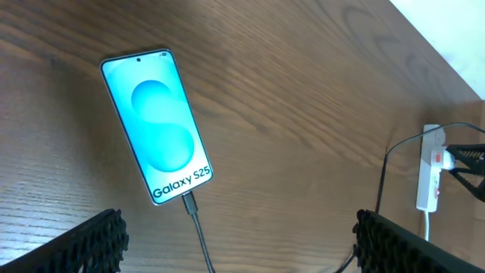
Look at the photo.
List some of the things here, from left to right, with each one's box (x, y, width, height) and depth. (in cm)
- blue screen smartphone: [101, 49, 112, 156]; 23.9 cm
- black charging cable: [182, 191, 33, 82]; 26.6 cm
- black charging cable: [335, 122, 150, 151]; 51.3 cm

